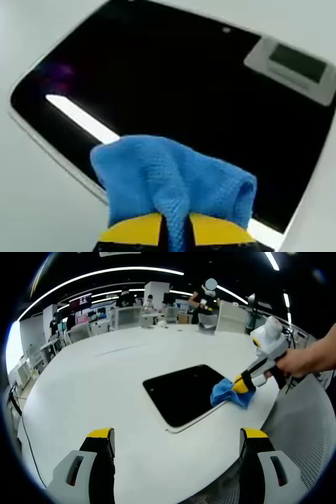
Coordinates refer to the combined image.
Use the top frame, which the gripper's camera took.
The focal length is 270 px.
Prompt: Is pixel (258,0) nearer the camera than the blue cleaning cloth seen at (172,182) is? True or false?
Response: False.

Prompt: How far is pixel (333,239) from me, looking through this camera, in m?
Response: 0.117 m or so.

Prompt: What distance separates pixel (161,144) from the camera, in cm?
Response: 13.5 cm or so.

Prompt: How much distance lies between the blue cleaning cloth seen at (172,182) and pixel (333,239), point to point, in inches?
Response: I'd say 3.9 in.

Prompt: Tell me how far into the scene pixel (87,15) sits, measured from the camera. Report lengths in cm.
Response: Around 24.0 cm.

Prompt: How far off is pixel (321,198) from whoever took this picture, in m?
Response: Maybe 0.130 m.

